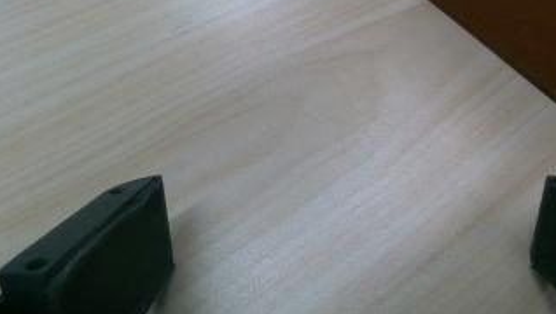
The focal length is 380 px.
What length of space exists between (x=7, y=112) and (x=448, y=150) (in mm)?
164

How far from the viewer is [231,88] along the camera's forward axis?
0.490 feet

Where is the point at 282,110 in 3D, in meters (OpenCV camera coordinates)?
(0.002, -0.017, 0.143)

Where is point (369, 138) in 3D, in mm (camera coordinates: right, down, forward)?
(33, -7, 135)

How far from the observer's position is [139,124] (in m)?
0.145

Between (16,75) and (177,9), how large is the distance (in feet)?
0.225

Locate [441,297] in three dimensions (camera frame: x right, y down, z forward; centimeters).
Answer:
(4.9, 4.2, 10.9)

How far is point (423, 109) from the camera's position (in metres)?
0.138

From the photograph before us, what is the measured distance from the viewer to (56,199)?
134mm

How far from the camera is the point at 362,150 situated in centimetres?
13.3

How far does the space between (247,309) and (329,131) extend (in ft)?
0.217

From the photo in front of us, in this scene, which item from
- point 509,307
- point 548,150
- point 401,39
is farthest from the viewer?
point 401,39

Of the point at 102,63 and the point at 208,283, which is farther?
the point at 102,63

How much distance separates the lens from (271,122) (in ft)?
0.463

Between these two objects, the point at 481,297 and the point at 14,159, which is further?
the point at 14,159

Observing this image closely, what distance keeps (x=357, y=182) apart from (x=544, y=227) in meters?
0.057

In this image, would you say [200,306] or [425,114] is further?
[425,114]

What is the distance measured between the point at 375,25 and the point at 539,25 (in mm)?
61

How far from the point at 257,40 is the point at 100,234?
0.112 metres

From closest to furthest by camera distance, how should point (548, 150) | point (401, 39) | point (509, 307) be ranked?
point (509, 307) < point (548, 150) < point (401, 39)

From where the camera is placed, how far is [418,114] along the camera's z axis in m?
0.138

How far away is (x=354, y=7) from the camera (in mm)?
164

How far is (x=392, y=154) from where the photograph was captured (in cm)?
13.1
